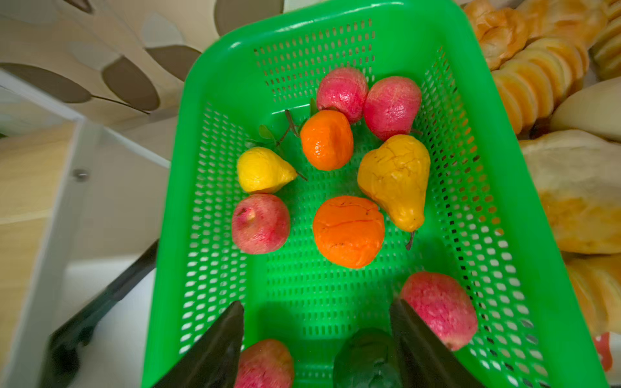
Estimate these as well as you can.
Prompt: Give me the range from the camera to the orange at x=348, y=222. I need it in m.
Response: The orange at x=348, y=222 sits about 0.19 metres away.

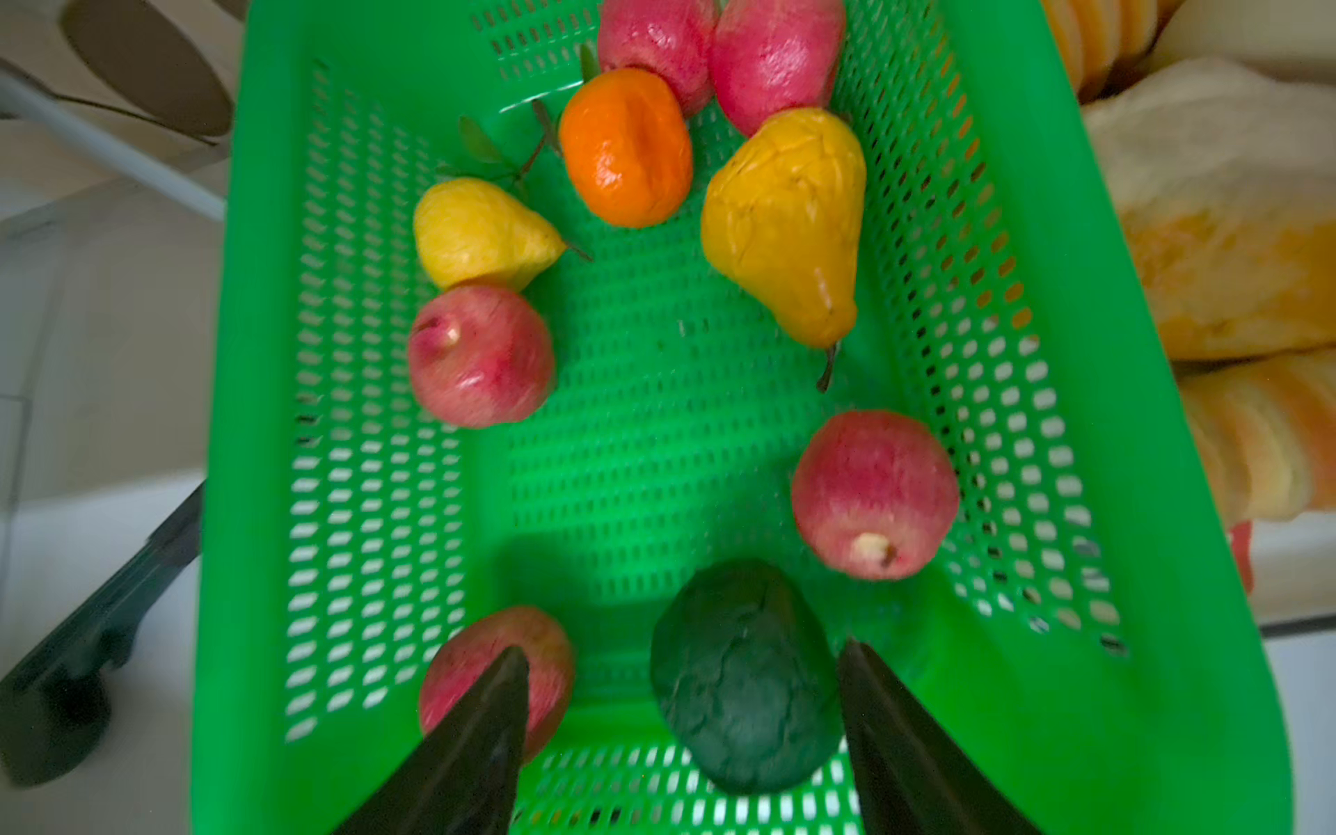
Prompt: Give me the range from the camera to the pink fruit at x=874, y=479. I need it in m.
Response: The pink fruit at x=874, y=479 sits about 0.15 metres away.

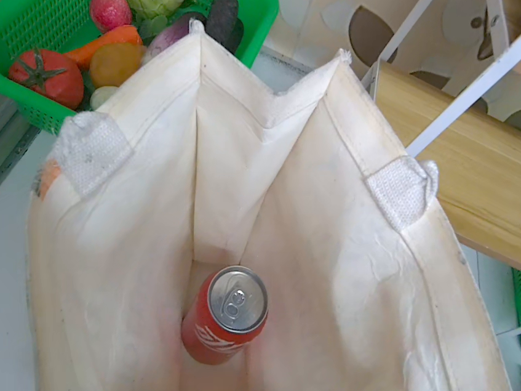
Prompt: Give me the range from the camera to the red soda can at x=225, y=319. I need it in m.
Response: The red soda can at x=225, y=319 sits about 0.34 metres away.

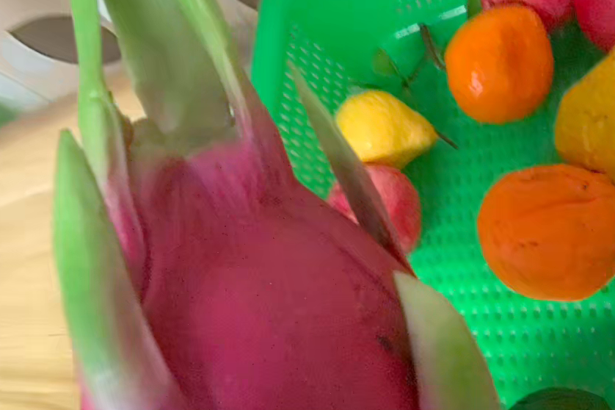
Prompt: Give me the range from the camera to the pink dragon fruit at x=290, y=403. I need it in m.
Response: The pink dragon fruit at x=290, y=403 sits about 0.08 metres away.

